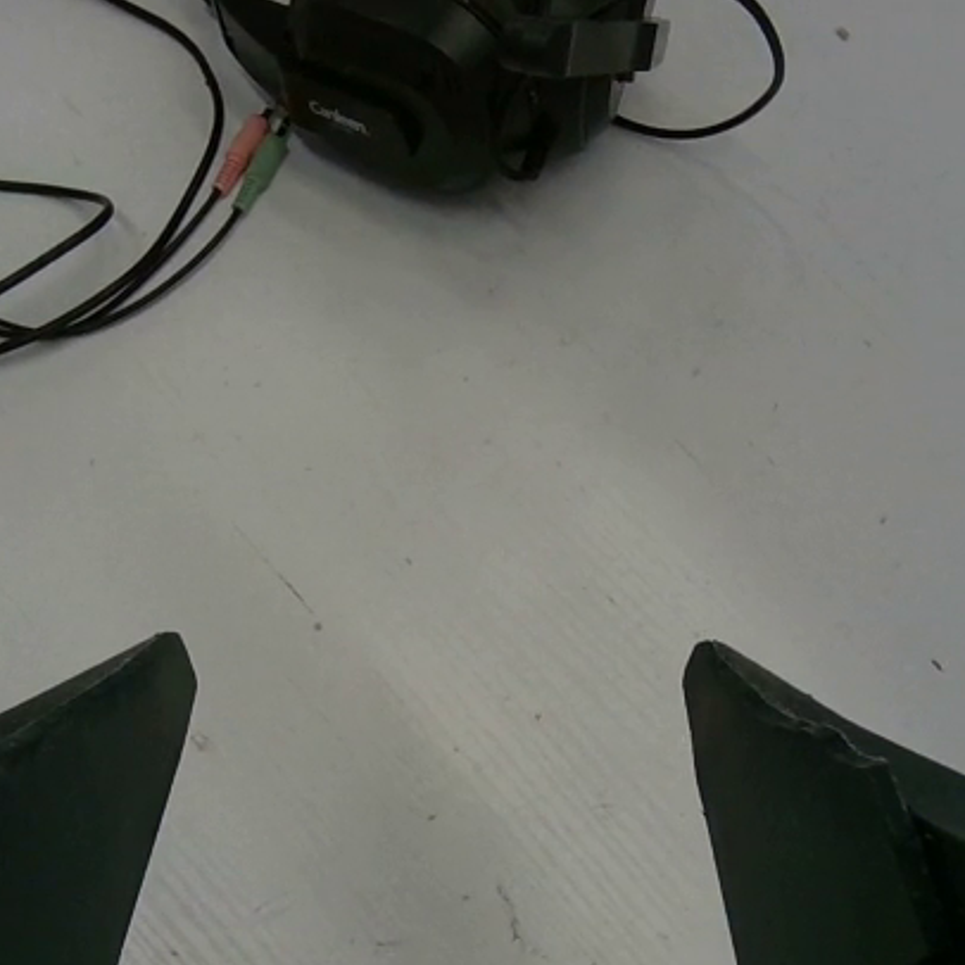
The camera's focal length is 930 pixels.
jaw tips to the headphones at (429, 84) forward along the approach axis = 210 mm
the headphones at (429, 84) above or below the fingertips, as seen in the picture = Above
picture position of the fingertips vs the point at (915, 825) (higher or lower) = Higher
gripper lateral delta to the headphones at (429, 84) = Left 10 mm
